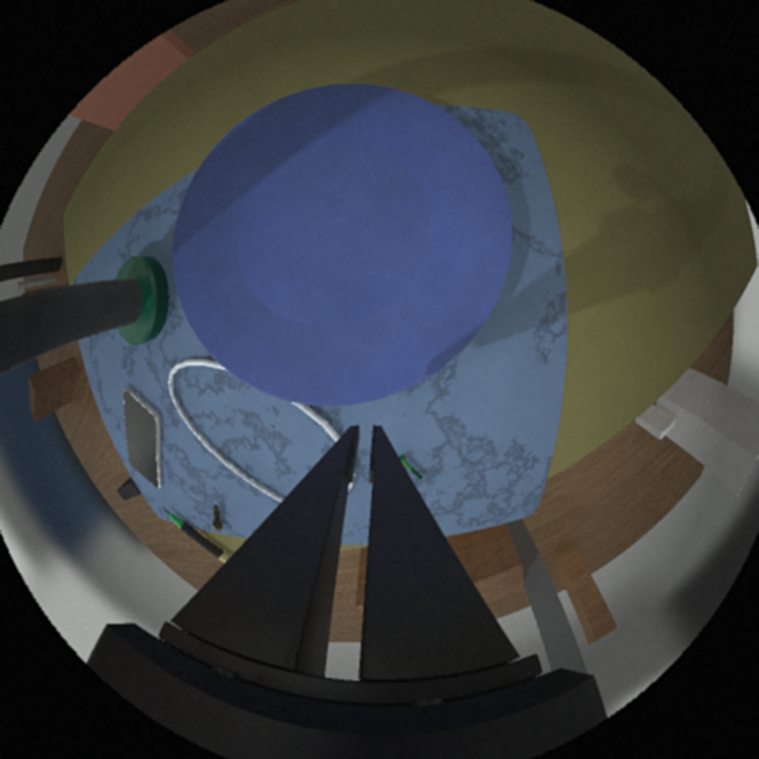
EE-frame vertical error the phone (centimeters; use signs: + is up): -6.8
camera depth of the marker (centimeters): 27.7
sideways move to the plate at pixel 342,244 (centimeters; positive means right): -1.9
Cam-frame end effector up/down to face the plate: up
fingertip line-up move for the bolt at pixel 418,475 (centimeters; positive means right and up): [4.1, -8.0]
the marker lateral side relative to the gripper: left
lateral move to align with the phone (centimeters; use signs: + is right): -29.6
